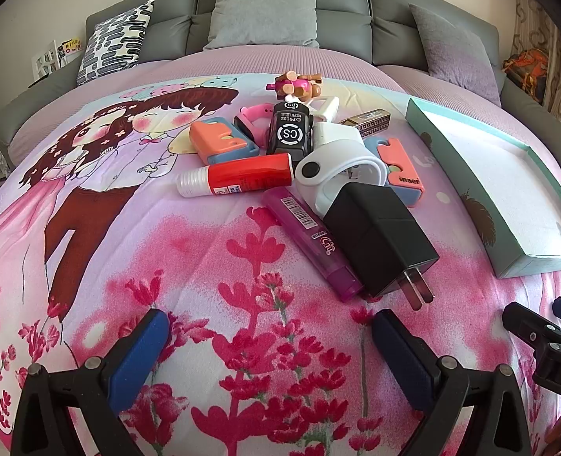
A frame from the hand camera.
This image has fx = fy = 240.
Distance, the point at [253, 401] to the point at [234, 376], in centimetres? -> I get 1.3 cm.
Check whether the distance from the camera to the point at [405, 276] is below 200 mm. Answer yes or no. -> Yes
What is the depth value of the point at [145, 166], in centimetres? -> 18.0 cm or so.
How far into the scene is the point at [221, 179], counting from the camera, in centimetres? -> Its depth is about 14.4 cm.
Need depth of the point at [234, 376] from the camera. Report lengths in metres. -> I'd estimate 0.084 m.
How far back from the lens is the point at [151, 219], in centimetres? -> That's 13.9 cm.
